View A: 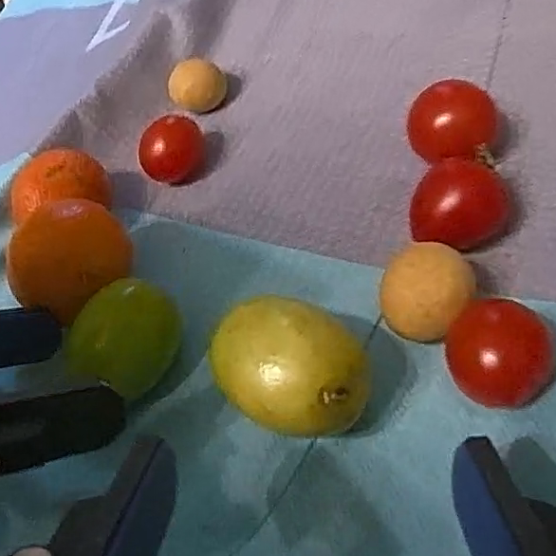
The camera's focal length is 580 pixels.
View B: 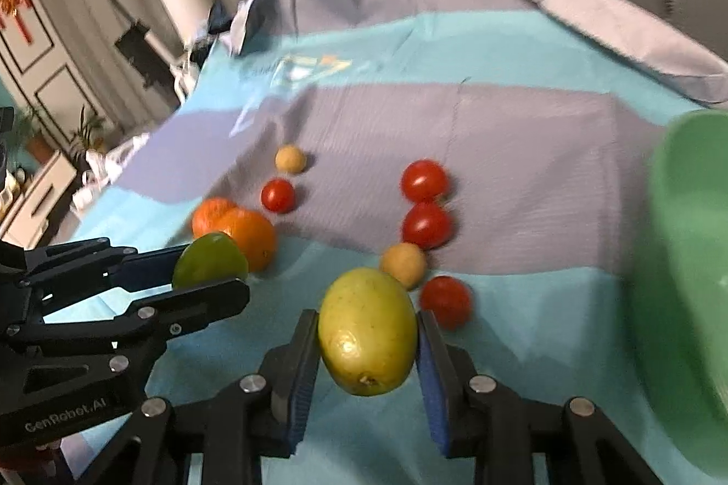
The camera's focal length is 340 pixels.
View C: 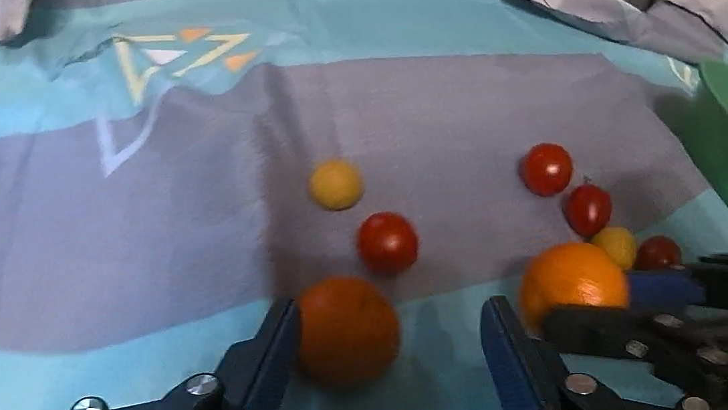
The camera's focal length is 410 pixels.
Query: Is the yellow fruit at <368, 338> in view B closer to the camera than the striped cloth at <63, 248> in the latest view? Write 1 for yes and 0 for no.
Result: 1
